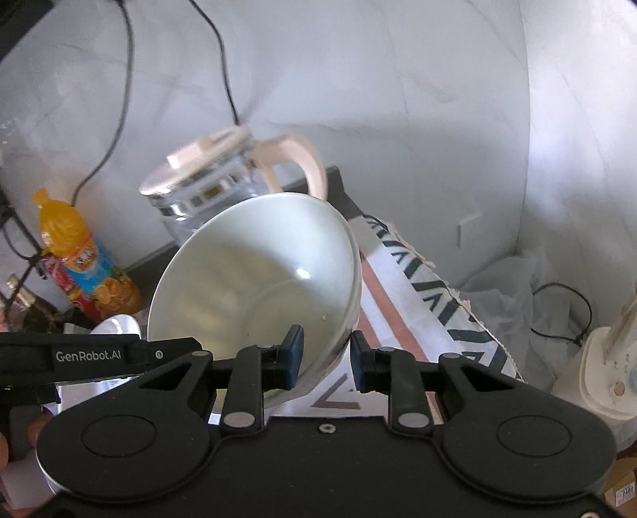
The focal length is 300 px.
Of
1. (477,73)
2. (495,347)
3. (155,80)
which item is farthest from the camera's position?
(477,73)

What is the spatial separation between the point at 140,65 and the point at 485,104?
0.688m

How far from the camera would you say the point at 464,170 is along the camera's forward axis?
2.076 feet

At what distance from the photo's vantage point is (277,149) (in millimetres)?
312

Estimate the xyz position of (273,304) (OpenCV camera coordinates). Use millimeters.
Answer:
(-38, 29, 206)

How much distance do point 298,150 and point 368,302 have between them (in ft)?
0.629

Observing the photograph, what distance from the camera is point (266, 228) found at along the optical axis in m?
0.203

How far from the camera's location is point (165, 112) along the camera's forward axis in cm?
37.3

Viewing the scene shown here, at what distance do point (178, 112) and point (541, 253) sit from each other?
1.019 m

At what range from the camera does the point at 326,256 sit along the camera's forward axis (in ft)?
0.613

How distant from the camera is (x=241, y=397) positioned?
0.210 ft

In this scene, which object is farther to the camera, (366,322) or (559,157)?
(559,157)

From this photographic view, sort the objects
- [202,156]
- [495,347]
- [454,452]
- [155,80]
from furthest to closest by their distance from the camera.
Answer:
1. [155,80]
2. [202,156]
3. [495,347]
4. [454,452]

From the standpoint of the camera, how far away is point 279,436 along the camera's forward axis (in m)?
0.052

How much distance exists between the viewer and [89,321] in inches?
17.67

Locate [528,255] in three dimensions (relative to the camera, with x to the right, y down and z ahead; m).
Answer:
(0.648, -0.025, 0.794)

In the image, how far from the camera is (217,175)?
28.5 cm

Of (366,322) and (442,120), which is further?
(442,120)

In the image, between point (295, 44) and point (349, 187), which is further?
point (349, 187)

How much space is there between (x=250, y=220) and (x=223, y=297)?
2.32 inches

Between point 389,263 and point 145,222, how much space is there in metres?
0.431

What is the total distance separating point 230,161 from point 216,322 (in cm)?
17.6

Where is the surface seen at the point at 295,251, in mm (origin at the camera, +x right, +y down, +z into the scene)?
(-22, -8, 202)
